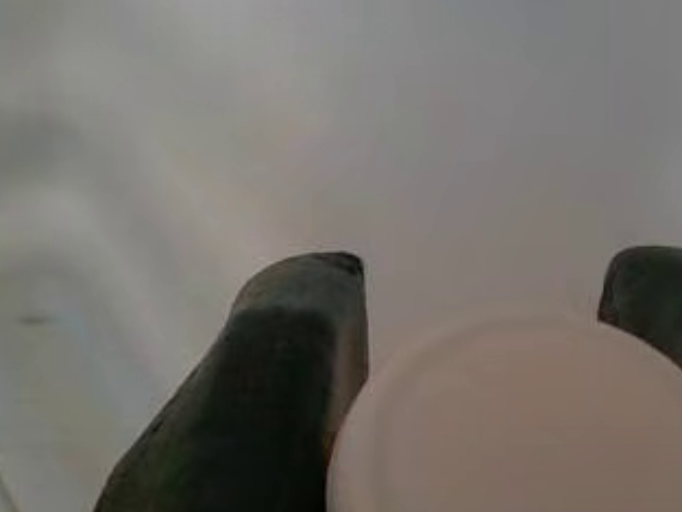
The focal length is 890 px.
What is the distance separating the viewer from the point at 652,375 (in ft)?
0.211

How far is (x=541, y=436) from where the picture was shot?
0.202 feet

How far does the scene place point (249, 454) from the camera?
62 millimetres

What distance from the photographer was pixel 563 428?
6.2 centimetres

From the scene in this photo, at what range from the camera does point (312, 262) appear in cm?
8.5

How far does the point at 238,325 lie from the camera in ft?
0.245

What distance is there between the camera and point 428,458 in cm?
6.1

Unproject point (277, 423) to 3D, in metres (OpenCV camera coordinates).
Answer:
(-0.004, 0.012, 0.064)

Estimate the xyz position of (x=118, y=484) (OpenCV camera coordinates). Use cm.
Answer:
(-1.6, 1.6, 6.5)

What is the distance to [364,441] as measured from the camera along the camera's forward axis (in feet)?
0.205

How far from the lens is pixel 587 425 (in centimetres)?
6.2

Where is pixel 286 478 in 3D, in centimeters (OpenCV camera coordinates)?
(-0.4, 1.5, 6.1)
